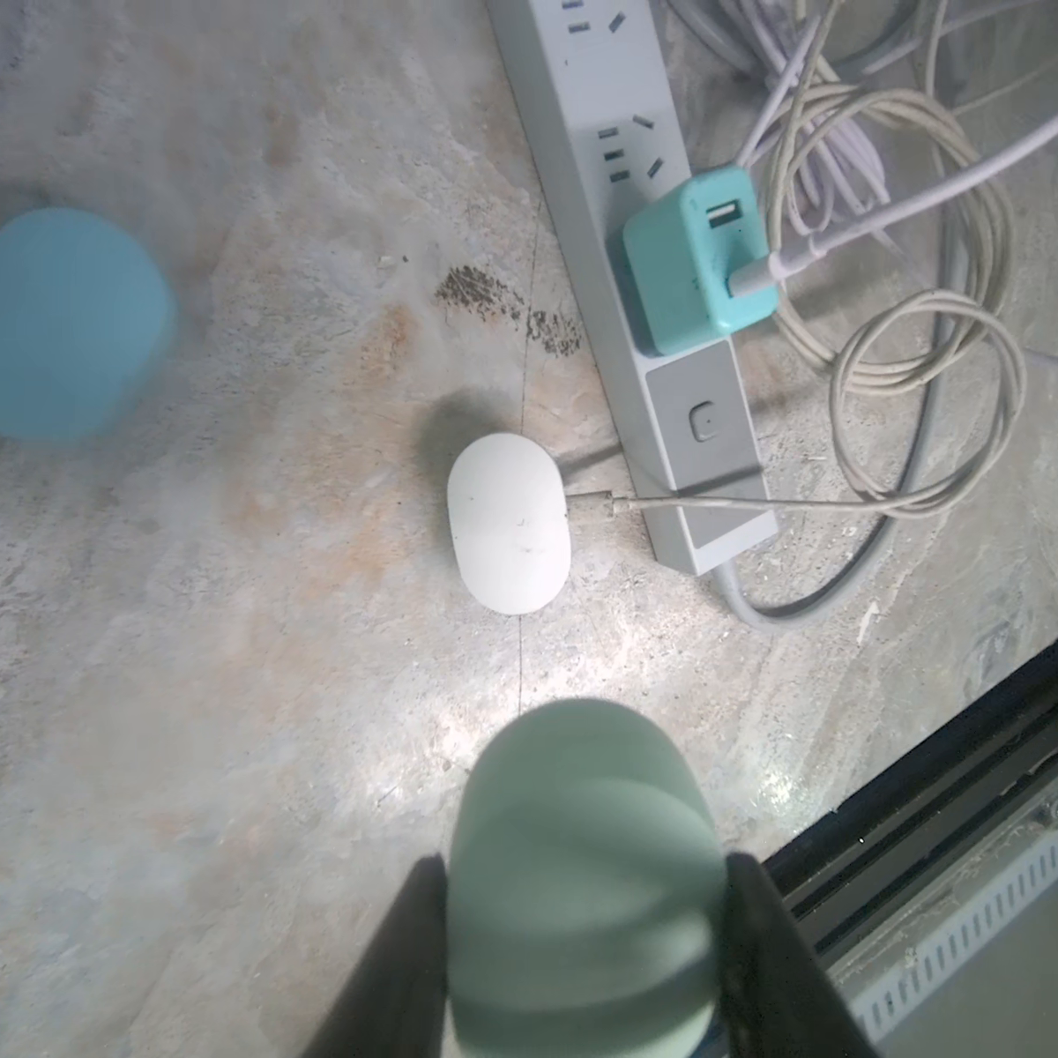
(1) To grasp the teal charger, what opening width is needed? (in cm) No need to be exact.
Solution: 4 centimeters
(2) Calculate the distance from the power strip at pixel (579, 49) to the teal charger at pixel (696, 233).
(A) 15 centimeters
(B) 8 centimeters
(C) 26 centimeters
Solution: (B)
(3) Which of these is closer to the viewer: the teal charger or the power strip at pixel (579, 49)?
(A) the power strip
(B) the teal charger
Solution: (B)
